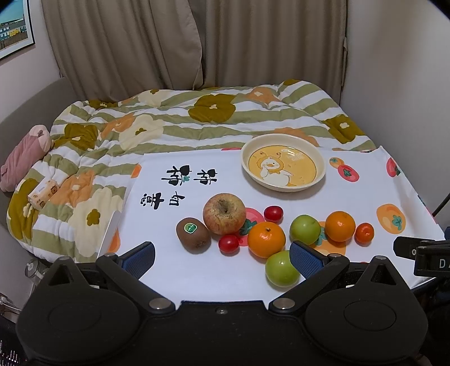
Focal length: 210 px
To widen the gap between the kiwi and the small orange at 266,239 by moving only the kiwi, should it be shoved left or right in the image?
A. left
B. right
A
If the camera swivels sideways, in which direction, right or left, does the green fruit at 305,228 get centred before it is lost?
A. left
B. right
B
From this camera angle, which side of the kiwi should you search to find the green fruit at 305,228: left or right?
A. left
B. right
B
